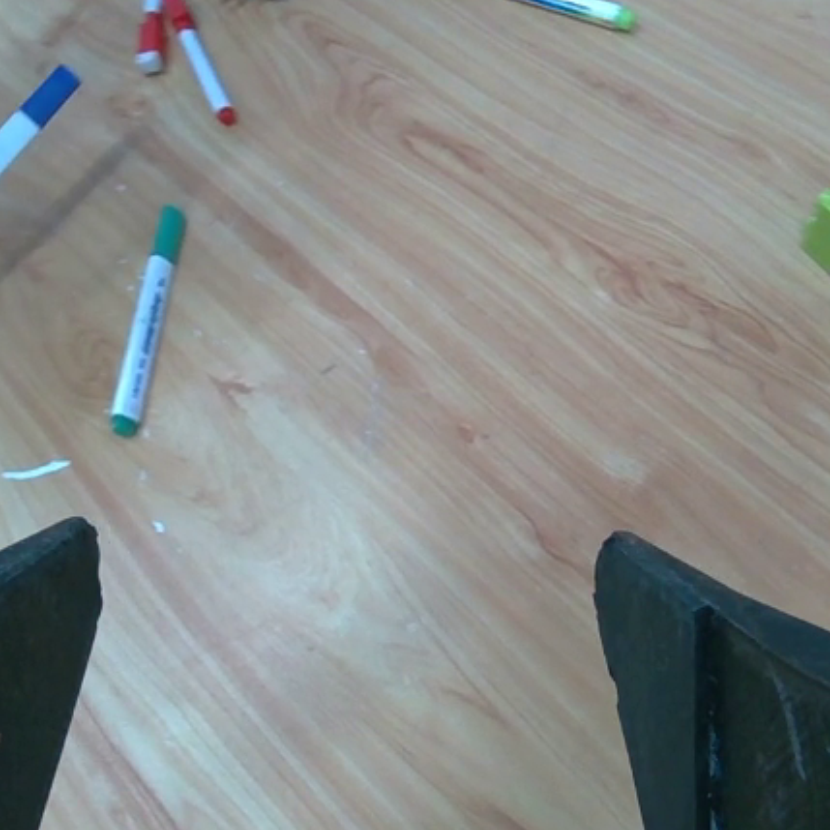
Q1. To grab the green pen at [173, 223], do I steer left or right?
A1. The green pen at [173, 223]? left.

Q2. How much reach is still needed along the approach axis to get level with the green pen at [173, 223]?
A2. 274 millimeters more.

